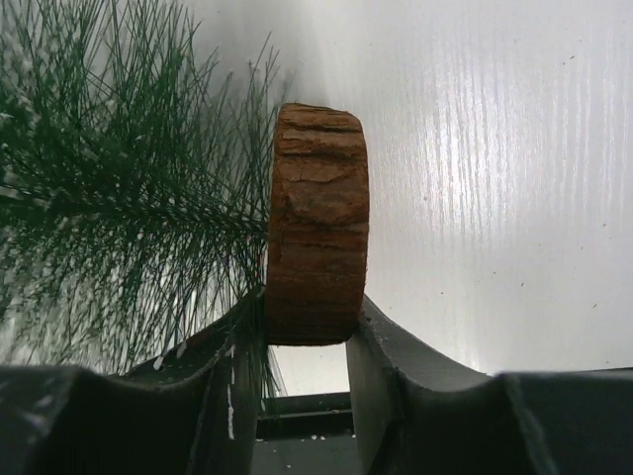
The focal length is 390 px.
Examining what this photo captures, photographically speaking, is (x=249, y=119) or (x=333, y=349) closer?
(x=249, y=119)

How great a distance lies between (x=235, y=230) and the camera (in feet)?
0.522

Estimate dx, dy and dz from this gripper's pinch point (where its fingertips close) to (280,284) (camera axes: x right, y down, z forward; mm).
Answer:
(-7, -7, -36)

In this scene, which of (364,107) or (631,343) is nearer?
(364,107)

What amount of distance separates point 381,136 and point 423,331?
10.0 centimetres

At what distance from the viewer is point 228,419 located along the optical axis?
0.259 ft

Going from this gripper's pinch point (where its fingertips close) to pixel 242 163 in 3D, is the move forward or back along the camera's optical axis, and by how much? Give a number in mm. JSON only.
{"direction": "forward", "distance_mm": 19}

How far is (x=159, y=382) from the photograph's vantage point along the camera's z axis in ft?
0.206

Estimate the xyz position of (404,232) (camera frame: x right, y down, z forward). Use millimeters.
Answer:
(41, -4, 184)

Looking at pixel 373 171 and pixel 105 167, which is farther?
pixel 373 171

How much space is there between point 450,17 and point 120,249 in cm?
16.5

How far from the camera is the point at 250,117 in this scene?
172mm

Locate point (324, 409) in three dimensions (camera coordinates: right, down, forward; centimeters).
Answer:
(0.5, 9.6, 22.1)

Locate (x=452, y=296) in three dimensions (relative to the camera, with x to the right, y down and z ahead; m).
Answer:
(0.067, 0.028, 0.191)

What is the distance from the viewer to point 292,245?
11.2 cm

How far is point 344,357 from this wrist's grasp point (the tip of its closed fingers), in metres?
0.075

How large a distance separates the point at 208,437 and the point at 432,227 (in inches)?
5.68

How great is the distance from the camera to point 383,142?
172 millimetres

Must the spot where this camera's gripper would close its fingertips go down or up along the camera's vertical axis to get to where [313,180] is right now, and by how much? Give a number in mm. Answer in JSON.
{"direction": "up", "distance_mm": 38}

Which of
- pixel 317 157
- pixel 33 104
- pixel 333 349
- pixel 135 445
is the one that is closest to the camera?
pixel 135 445

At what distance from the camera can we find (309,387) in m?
0.217

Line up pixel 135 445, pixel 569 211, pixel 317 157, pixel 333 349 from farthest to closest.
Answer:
pixel 333 349 > pixel 569 211 > pixel 317 157 > pixel 135 445

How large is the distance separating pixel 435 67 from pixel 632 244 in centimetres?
12.1

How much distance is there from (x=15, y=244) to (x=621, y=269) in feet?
0.867

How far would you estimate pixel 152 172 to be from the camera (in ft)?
0.500

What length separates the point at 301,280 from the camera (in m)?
0.112

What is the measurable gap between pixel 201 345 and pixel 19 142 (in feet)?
0.385
